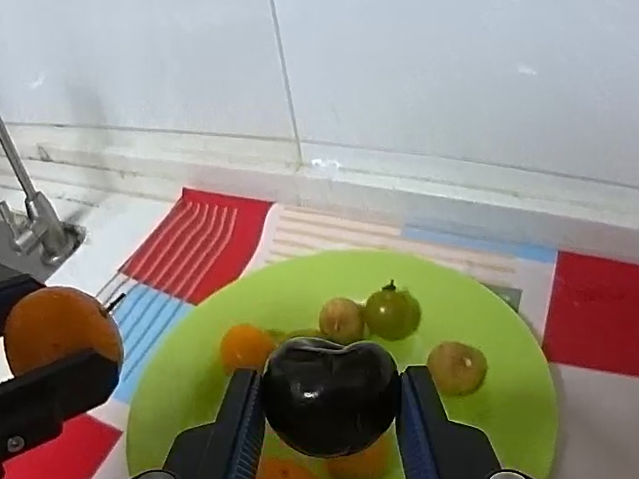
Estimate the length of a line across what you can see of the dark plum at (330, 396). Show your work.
True size ~ 2.6 cm
Opposite edges: (330, 341), (330, 459)
Size in the image = 459 - 341 = 118 px
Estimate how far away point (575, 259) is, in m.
0.313
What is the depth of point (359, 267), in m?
0.331
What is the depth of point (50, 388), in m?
0.124
